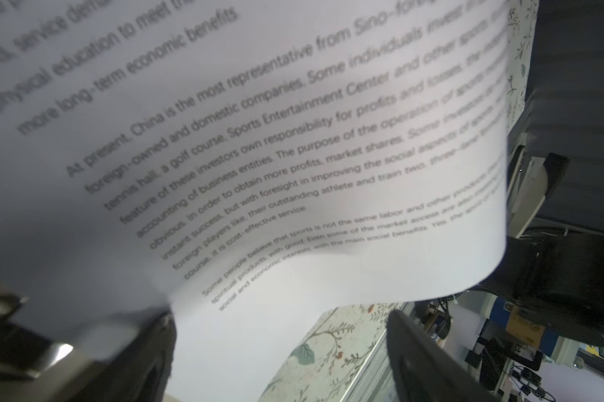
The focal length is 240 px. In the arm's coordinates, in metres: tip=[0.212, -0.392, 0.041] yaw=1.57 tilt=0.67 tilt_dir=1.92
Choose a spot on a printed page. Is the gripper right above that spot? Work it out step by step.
Printed page: at (220, 144)
Where the gripper would land: (244, 289)
Offset right in the picture ≈ -0.015 m
Offset up in the picture ≈ 0.065 m
Picture right, in the arm's axes = (cos(yaw), sin(yaw)) = (cos(1.57), sin(1.57)) = (0.001, 1.000)
Picture up, in the arm's axes = (-sin(yaw), cos(yaw)) = (-1.000, 0.001)
Move = offset right × picture right + offset up × picture up = -0.015 × (0.001, 1.000) + 0.065 × (-1.000, 0.001) = (-0.065, -0.015) m
Goal = tip + move = (0.212, -0.392) + (-0.065, -0.015) = (0.147, -0.407) m
Length of the move = √((-0.065)² + (-0.015)²) = 0.067 m
Lined up (within 0.02 m)? 0.067 ≥ 0.02, so no
